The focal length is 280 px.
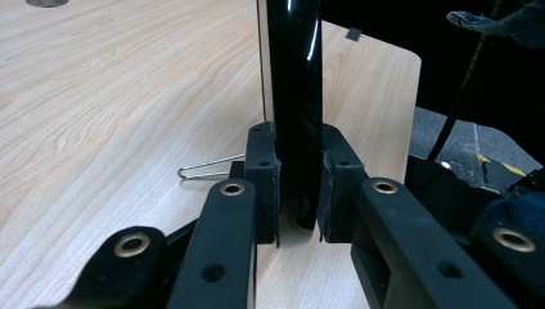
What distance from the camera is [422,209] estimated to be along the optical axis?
68 millimetres

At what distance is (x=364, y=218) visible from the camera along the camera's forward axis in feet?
0.249

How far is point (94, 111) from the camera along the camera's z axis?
0.259m

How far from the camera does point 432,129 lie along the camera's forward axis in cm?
133.3

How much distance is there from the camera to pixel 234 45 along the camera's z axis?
37.7cm

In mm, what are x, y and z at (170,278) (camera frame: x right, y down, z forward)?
(-23, 28, 63)

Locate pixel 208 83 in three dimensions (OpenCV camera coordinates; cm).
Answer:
(-7.2, -8.1, 31.5)

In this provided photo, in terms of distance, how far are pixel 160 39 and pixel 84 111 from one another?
15.3cm

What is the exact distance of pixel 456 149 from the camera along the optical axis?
124.2 centimetres

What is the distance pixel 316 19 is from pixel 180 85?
0.249 meters

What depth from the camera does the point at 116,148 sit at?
0.235m

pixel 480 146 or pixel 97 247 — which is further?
pixel 480 146

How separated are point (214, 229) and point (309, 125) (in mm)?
47

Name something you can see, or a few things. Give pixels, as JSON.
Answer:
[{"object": "wire clip", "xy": [206, 169]}]

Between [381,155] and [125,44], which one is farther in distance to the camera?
[125,44]

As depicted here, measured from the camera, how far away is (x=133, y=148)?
0.781 ft

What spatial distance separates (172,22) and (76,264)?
340 millimetres

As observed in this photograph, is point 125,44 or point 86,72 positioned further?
point 125,44
